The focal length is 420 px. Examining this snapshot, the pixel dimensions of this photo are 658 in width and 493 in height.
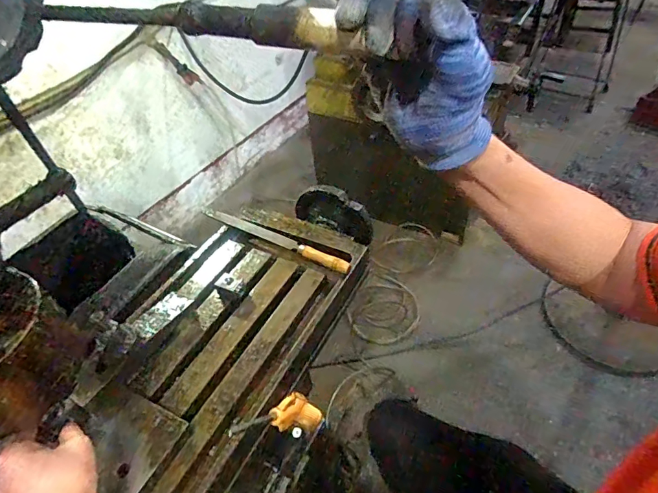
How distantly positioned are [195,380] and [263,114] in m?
2.061

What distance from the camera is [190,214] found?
7.103 feet

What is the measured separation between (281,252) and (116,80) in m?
1.321

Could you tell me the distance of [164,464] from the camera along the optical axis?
43.4cm

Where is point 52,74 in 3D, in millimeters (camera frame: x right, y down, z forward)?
(-922, -575, 1434)

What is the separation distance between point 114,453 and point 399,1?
48.1cm

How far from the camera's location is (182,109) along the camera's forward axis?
1.915 meters

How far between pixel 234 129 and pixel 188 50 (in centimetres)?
50.1

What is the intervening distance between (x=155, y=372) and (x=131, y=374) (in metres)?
0.026

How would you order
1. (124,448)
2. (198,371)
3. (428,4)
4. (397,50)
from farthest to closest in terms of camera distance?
(198,371), (124,448), (397,50), (428,4)

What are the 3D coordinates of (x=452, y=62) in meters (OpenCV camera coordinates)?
(0.069, -0.104, 0.234)

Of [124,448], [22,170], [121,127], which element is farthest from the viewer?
[121,127]

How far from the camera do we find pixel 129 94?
1671mm

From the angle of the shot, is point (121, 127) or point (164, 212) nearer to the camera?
point (121, 127)

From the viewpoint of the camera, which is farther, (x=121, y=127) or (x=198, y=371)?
(x=121, y=127)

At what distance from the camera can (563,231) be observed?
0.342 meters

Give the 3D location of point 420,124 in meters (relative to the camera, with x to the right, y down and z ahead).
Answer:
(0.062, -0.082, 0.280)

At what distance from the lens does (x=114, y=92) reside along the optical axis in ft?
5.298

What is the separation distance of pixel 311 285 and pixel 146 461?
0.285 meters

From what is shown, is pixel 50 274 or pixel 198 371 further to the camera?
pixel 50 274

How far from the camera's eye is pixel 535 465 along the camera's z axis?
611 mm

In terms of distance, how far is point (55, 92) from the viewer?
142.3 centimetres

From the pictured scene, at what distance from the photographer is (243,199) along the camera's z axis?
7.956 ft
